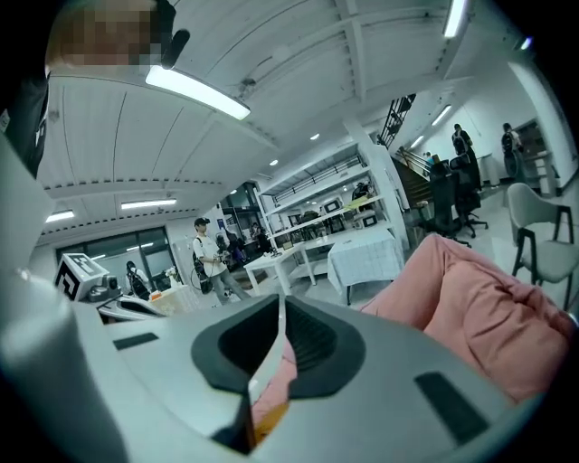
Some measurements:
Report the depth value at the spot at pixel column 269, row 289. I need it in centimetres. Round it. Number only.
264
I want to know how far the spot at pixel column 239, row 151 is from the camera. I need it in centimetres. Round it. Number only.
249
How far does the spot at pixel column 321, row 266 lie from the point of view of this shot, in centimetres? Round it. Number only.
242
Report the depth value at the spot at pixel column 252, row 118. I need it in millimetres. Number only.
1803
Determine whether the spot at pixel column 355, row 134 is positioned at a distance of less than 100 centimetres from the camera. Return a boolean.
false
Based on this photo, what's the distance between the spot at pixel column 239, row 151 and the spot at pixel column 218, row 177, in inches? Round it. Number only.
40
